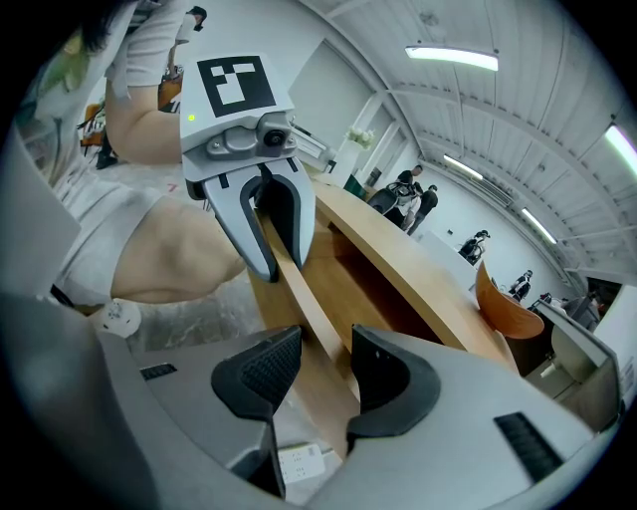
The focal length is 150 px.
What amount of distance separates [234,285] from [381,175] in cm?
462.8

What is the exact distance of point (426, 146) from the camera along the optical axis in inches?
133.67

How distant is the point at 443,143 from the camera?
2672mm

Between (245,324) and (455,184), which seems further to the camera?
(455,184)

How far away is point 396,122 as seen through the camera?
2.80m

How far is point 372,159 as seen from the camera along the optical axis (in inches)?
132.79

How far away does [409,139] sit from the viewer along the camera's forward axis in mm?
3304

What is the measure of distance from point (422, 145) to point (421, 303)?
5.37 metres

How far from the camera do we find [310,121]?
2.10 meters

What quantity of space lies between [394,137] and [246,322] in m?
4.80

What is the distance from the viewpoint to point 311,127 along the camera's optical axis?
86.20 inches

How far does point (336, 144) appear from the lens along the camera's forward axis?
2.72 meters

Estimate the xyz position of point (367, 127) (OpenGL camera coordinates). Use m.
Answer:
(0.922, 2.807, -2.679)

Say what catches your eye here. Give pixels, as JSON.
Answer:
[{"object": "panel", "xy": [300, 289]}]

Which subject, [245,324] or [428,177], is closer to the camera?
[245,324]

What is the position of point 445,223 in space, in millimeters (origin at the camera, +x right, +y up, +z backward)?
(3710, 938, -3909)

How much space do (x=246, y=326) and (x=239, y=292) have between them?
14.5 cm
